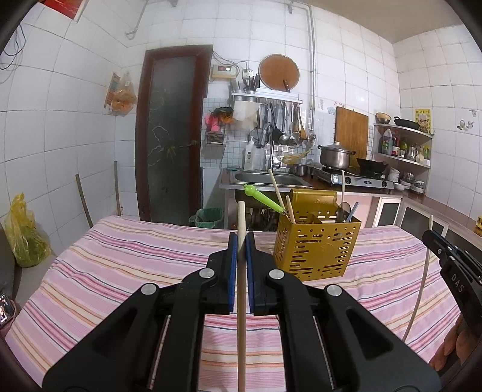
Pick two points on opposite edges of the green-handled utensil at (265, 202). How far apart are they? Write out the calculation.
Physical size ≈ 8.1 cm
Edges: (243, 185), (280, 213)
Apparent size = √((280 - 243)² + (213 - 185)²) = 46 px
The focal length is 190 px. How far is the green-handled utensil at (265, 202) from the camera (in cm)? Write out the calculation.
Distance from the camera = focal length · physical size / apparent size = 190 · 8.1 / 46 = 33.5 cm
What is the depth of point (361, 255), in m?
0.384
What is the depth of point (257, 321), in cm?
22.9
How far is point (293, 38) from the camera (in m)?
1.277
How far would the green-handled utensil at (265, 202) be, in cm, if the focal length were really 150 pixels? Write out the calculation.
Distance from the camera = focal length · physical size / apparent size = 150 · 8.1 / 46 = 26.4 cm
